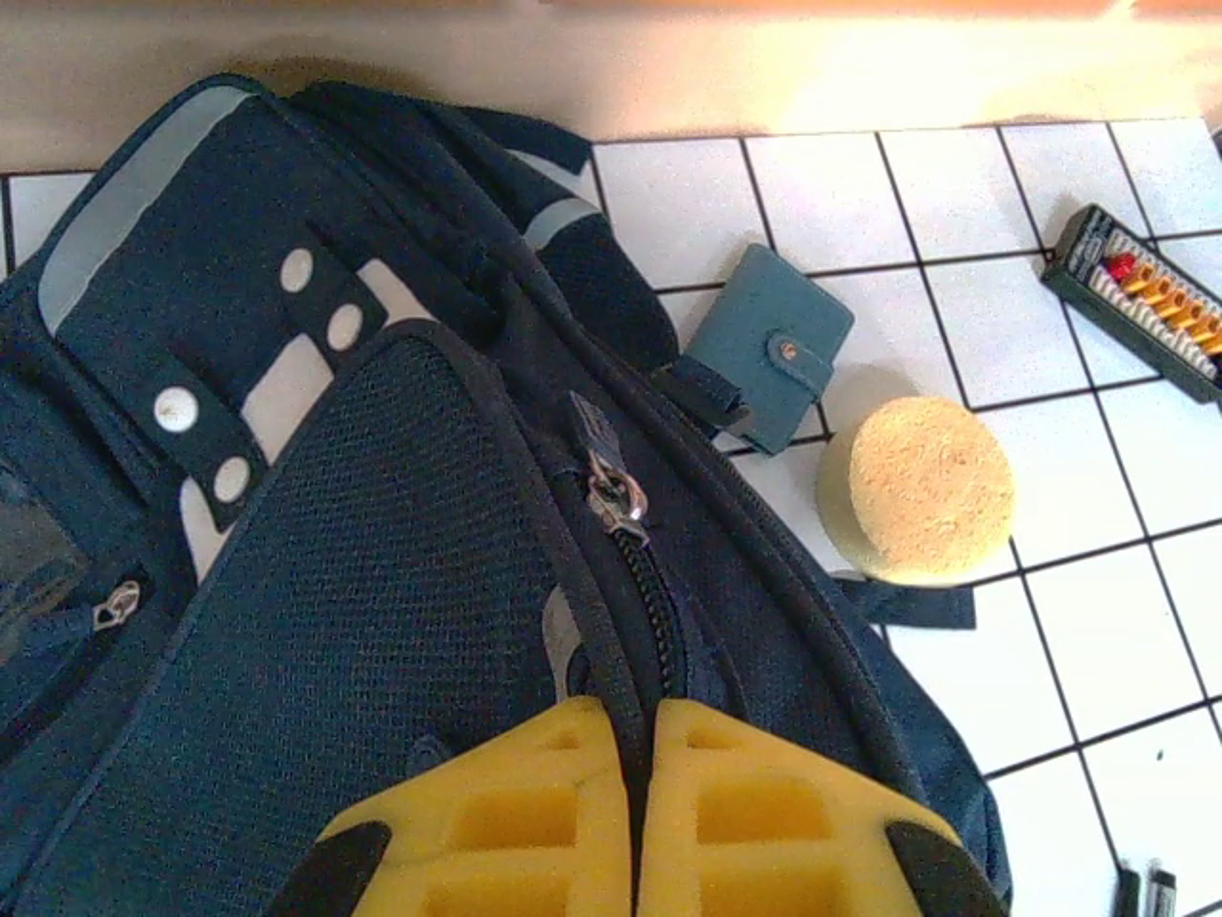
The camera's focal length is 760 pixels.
Query: To slide the bag seen at [409, 434] toward the centre of the photo, which side of it should you push on, left or right?
A. right B. left
Result: B
Query: Suppose you stand behind the camera facing the same way. Which shoulder, left or right, is the pale yellow round foam disc farther from?
A. right B. left
Result: B
